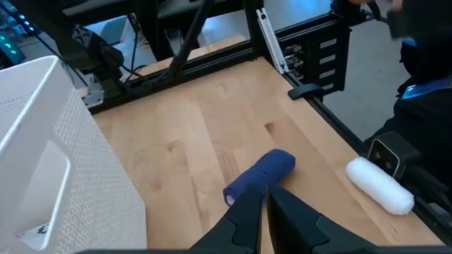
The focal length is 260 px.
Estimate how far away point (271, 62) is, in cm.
58.7
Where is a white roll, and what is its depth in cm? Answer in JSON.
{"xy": [367, 175], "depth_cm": 29.3}
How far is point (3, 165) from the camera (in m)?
0.13
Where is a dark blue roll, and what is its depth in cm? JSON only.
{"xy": [274, 166], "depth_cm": 33.0}
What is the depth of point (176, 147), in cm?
44.4
